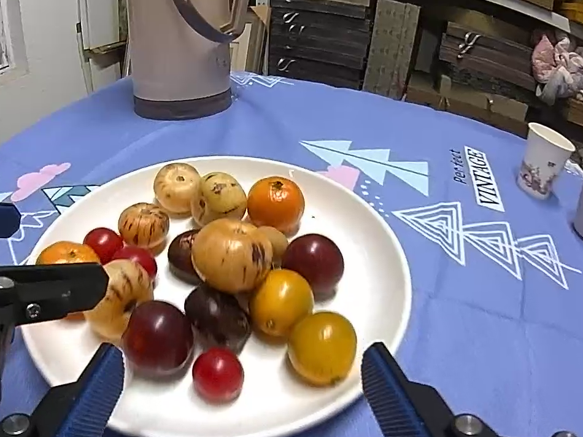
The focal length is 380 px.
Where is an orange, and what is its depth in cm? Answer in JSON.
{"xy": [276, 201], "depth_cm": 27.8}
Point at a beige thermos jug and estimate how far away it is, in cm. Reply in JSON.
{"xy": [184, 21], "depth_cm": 42.9}
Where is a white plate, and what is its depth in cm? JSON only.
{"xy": [272, 406], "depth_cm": 18.6}
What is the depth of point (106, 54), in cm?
147.1
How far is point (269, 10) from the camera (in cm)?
124.8
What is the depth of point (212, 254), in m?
0.198
